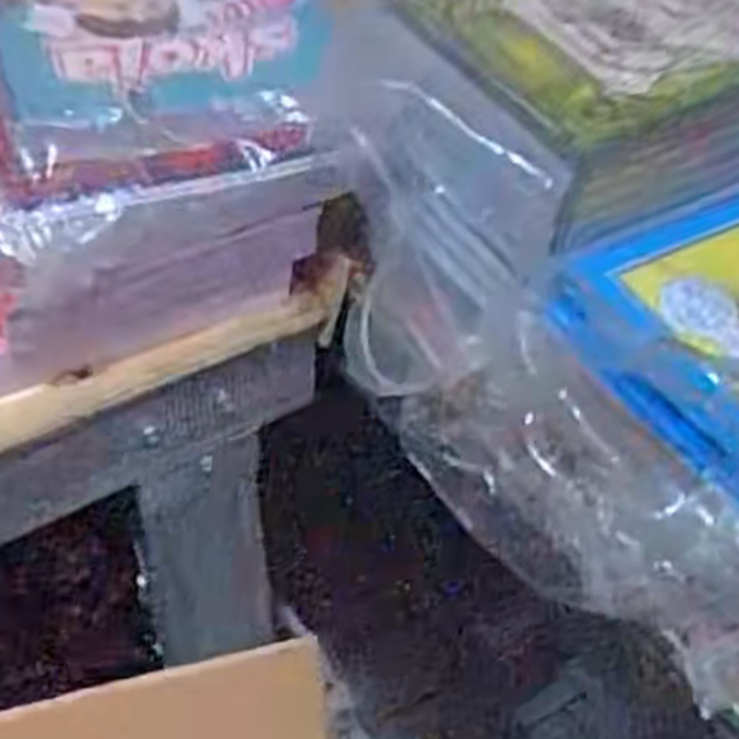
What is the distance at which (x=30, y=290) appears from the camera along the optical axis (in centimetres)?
52.2

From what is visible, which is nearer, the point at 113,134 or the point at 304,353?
the point at 113,134

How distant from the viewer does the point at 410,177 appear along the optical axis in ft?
1.815

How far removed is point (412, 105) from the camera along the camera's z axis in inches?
20.44

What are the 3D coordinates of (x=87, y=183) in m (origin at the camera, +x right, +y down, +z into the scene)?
(-0.122, -0.080, 0.519)

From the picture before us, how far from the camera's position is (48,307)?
21.05 inches

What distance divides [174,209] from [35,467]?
152 millimetres

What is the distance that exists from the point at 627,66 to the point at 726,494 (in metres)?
0.213

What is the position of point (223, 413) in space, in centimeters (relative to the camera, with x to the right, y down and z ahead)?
(-8.0, 2.4, 64.8)

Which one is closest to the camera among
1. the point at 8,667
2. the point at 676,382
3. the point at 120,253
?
the point at 676,382

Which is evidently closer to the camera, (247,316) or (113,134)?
(113,134)

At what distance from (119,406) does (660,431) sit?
266 millimetres

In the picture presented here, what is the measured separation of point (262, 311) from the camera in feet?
2.040

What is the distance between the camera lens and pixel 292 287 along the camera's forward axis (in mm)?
629

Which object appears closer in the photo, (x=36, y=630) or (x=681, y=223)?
(x=681, y=223)

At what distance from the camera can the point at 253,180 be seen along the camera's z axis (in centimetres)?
54.6

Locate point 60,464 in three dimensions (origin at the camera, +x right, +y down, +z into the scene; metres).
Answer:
(-0.155, 0.048, 0.592)

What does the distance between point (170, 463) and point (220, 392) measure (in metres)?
0.055

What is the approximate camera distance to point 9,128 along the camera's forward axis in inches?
20.88

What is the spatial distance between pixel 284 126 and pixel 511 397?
162 mm

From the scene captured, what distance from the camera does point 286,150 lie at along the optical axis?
1.790 ft

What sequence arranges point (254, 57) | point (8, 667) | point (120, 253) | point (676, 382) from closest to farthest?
point (676, 382)
point (120, 253)
point (254, 57)
point (8, 667)

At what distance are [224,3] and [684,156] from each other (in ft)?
0.809
